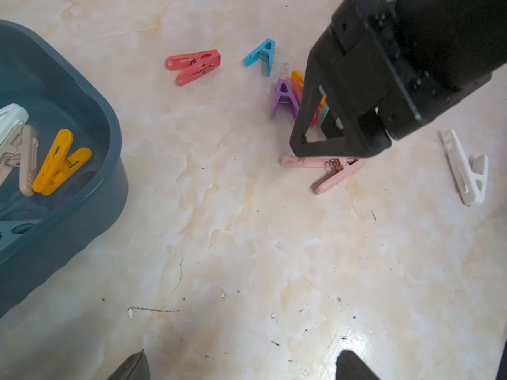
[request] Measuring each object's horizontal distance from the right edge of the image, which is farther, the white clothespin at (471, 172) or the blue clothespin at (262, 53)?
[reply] the blue clothespin
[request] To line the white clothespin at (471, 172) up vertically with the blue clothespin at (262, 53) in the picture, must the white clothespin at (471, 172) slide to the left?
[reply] yes
